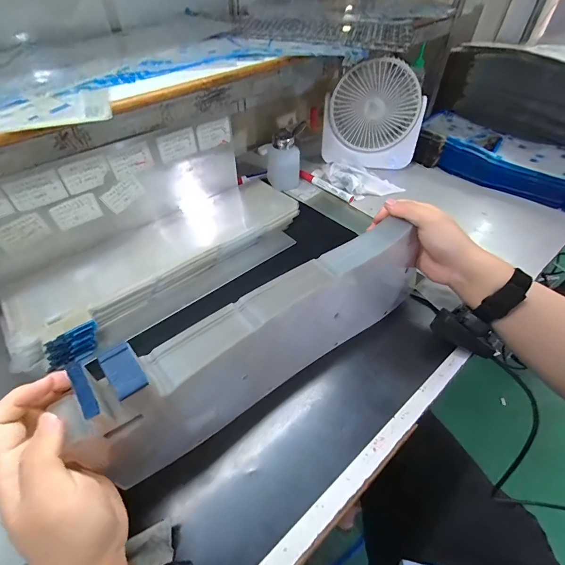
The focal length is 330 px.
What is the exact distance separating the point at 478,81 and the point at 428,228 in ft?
2.212

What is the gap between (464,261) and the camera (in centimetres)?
38.4

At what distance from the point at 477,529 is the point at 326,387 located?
0.364m

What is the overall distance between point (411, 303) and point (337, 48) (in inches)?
14.43

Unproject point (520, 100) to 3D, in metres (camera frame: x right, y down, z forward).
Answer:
(0.563, -0.430, 0.775)

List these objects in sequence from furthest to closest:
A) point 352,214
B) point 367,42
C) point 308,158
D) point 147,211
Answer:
point 308,158 > point 352,214 > point 147,211 > point 367,42

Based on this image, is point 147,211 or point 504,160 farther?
point 504,160

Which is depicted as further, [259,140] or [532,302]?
[259,140]

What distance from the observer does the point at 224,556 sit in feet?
0.920

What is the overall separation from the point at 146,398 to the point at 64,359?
22.0 centimetres

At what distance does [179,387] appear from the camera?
25.9 centimetres

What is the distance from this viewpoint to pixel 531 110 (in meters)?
0.748

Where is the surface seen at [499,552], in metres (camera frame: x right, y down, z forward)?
(0.311, 0.388, 0.471)

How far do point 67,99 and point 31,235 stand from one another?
0.210 metres

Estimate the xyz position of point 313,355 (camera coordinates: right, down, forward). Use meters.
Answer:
(0.038, 0.090, 0.407)

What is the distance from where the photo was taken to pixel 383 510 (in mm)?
529

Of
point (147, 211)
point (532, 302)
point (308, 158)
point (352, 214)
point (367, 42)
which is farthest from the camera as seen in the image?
point (308, 158)

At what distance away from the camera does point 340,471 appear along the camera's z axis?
1.074 ft

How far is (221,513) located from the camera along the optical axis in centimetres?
30.1

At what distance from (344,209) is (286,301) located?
386 millimetres

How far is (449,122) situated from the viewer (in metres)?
0.781

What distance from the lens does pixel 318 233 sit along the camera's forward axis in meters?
0.596

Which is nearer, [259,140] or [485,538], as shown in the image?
[485,538]
